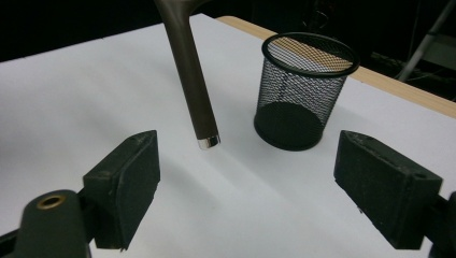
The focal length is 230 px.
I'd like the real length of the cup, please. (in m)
0.124 m or so.

